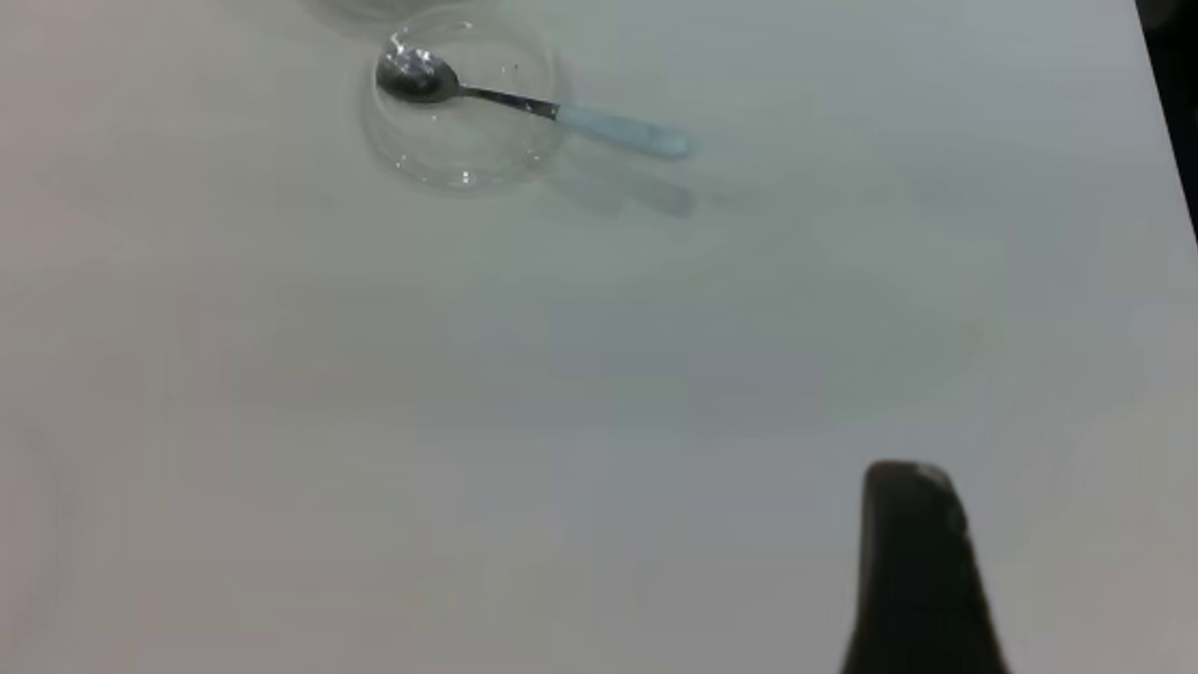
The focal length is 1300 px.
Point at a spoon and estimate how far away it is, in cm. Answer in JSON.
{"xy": [413, 76], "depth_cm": 54.9}
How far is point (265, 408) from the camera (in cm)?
47.7
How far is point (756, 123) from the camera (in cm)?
55.4
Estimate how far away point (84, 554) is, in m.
0.447
